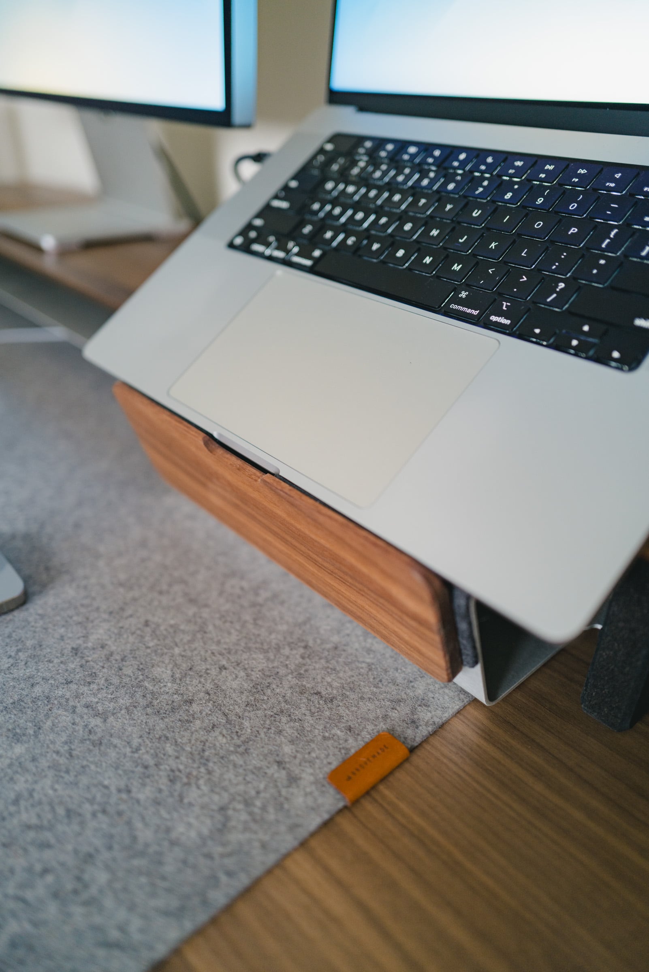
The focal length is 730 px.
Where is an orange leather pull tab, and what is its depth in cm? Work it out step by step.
Position in the image: (368, 766)
Edge pixels: (337, 789), (402, 742)
Size in the image = √((402 - 337)² + (789 - 742)²) = 80 px
Physical size ≈ 3.5 cm
Distance from the camera = focal length × physical size / size in the image = 730 × 3.5 / 80 = 31.9 cm
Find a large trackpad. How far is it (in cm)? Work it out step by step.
Position in the image: (333, 381)
Edge pixels: (184, 375), (464, 387)
Size in the image = √((464 - 184)² + (387 - 375)²) = 280 px
Physical size ≈ 12.9 cm
Distance from the camera = focal length × physical size / size in the image = 730 × 12.9 / 280 = 33.6 cm
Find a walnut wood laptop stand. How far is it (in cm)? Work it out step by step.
Position in the image: (306, 537)
Edge pixels: (114, 388), (460, 662)
Size in the image = √((460 - 114)² + (662 - 388)²) = 441 px
Physical size ≈ 20.2 cm
Distance from the camera = focal length × physical size / size in the image = 730 × 20.2 / 441 = 33.4 cm
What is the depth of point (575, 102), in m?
0.36
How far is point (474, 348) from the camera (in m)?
0.31
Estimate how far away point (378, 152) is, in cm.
41.9
